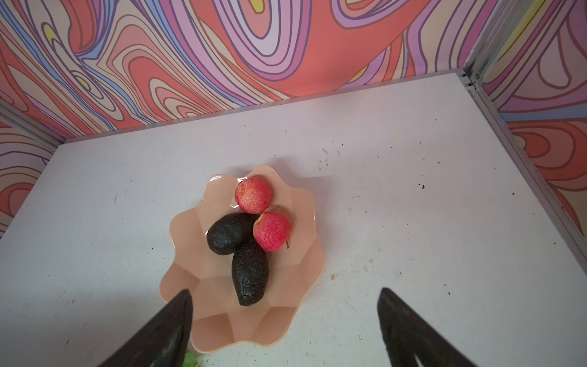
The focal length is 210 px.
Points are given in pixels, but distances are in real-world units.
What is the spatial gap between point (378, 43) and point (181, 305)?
541 mm

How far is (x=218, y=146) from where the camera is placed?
0.498 metres

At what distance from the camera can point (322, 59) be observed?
0.470 metres

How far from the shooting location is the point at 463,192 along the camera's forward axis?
1.099 ft

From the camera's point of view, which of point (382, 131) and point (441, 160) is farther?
point (382, 131)

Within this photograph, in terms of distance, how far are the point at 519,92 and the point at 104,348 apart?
858 millimetres

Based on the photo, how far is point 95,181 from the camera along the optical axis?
53.2 cm

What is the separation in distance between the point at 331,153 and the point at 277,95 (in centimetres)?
23.1

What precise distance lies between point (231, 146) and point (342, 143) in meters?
0.254

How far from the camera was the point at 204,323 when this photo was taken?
28.3cm

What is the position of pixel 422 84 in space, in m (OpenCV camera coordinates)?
(0.308, -0.201, 0.454)

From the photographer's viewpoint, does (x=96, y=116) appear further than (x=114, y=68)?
Yes

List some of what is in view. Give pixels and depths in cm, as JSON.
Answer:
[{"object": "peach fruit bowl", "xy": [222, 317], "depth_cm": 29.4}]

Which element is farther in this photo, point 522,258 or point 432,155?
point 432,155

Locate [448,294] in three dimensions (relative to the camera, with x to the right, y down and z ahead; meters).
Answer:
(0.226, 0.144, 0.279)

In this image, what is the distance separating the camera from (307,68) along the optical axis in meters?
0.486

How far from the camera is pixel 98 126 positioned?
636 millimetres

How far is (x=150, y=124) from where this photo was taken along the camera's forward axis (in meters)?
0.621
